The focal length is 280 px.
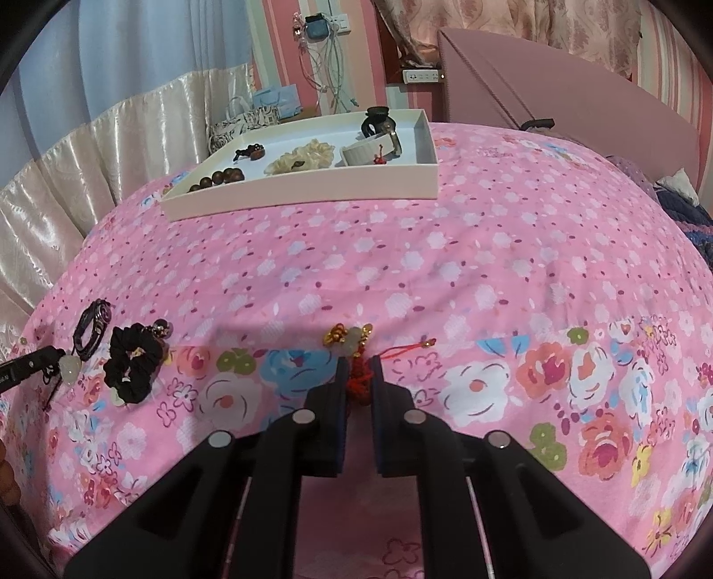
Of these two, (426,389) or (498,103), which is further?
(498,103)

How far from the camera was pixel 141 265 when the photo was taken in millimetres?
241

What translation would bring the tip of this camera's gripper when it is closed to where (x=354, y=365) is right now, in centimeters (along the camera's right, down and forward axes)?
(-0.2, -0.1, 0.1)

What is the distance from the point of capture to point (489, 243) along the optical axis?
0.594 ft

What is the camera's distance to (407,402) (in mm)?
85

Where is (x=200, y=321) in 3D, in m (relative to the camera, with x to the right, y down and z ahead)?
(-0.109, 0.020, 0.169)

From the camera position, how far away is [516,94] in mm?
741

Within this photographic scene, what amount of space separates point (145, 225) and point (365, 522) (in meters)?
0.428

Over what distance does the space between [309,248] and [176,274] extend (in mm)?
131

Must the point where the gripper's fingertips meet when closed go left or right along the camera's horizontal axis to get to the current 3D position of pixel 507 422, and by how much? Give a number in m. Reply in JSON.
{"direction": "right", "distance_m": 0.067}

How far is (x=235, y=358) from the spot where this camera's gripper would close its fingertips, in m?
0.073

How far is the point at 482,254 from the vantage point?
175 millimetres

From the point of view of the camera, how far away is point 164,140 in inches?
20.76

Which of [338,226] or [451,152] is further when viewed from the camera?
[451,152]

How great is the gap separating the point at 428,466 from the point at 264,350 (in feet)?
0.379

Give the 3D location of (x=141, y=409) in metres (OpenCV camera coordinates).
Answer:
(-0.135, 0.073, 0.121)

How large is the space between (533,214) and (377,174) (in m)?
0.142

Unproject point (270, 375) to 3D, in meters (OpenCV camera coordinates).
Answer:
(-0.045, 0.044, 0.135)

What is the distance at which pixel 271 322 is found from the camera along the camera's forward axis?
0.160 metres

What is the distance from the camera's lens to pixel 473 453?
0.062m

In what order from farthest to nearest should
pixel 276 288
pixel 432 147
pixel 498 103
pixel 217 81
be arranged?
1. pixel 498 103
2. pixel 217 81
3. pixel 432 147
4. pixel 276 288

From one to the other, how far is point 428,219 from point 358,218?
0.058 m

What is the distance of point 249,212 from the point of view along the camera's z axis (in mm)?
265

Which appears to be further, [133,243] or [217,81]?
[217,81]

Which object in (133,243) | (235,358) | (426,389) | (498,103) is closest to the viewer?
(426,389)

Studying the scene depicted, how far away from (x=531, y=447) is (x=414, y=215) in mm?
186

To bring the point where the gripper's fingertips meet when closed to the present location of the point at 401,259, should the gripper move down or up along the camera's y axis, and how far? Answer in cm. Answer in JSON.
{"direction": "up", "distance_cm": 5.9}
